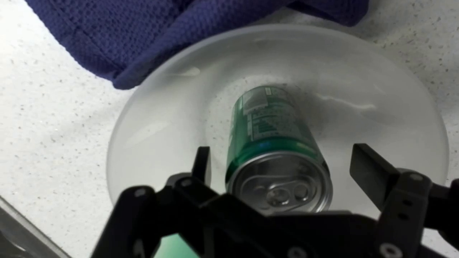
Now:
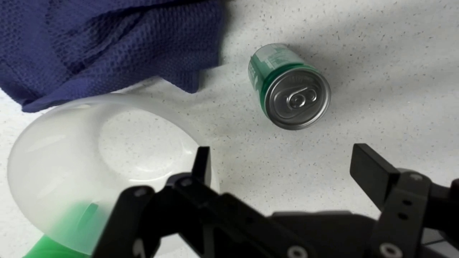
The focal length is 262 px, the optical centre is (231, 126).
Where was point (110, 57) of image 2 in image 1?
out of view
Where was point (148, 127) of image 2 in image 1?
hidden
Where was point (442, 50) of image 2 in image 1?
out of view
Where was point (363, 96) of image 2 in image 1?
out of view
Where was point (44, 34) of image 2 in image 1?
out of view
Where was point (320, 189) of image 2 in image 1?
out of view
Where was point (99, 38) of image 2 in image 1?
out of view
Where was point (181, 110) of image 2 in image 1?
[322, 64]
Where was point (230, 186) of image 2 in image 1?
hidden
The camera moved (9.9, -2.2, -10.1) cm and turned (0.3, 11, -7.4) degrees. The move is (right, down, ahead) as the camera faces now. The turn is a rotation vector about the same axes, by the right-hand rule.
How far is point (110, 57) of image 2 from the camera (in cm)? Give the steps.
In image 1: out of view, so can't triangulate
Depth: about 22.1 cm
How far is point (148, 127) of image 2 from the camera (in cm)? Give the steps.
In image 1: hidden, so can't triangulate
Depth: about 32.8 cm
